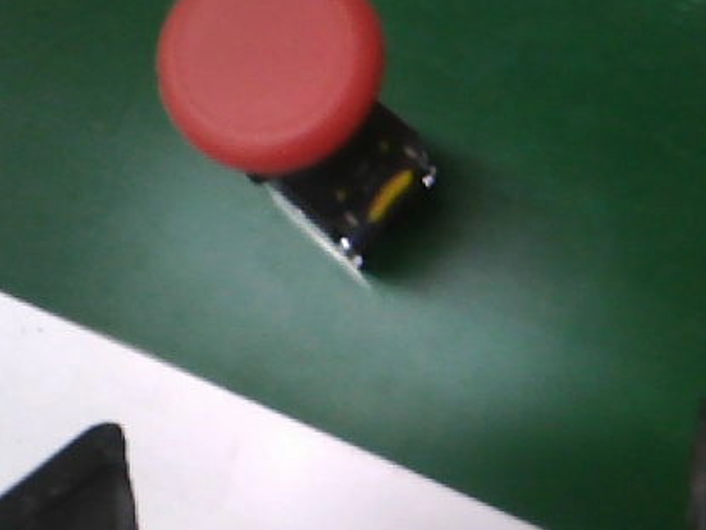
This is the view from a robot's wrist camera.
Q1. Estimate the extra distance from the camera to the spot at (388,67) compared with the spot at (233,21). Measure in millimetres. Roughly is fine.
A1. About 79 mm.

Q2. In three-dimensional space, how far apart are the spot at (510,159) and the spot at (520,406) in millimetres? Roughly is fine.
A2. About 59 mm apart.

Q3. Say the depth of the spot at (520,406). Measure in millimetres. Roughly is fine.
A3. 192 mm from the camera.

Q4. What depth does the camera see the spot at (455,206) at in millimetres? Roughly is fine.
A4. 204 mm or so.

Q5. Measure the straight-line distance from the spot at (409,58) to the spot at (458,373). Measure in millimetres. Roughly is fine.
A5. Somewhere around 81 mm.

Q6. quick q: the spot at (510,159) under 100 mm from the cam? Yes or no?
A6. No

